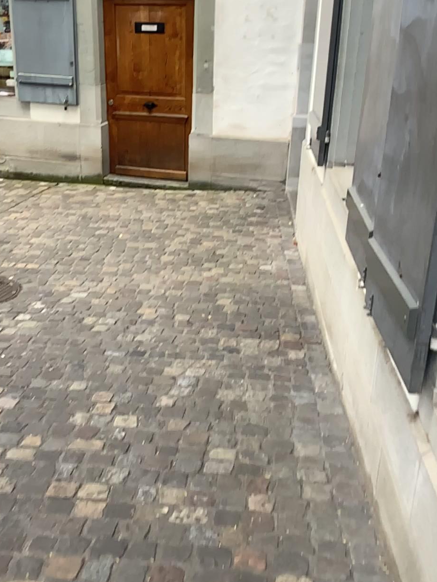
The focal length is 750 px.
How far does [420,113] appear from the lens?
6.47ft

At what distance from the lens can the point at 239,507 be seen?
2.38 m

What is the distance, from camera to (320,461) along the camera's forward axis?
2671mm

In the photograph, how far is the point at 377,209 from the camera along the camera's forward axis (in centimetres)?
224

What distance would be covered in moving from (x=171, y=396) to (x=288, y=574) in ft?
3.92

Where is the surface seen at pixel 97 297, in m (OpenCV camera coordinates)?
(-0.70, 0.04, 4.34)

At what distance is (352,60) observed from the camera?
161 inches

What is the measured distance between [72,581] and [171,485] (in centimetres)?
54

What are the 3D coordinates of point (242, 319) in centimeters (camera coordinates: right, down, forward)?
(13, 15, 401)

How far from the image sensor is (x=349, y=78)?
4171 mm

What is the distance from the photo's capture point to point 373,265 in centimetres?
237

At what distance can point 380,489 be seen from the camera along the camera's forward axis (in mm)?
2261

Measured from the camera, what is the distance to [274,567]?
2.10 meters

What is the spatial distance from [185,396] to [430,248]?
1528mm

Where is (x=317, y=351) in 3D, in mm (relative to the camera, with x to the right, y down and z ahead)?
(467, 286, 3616)
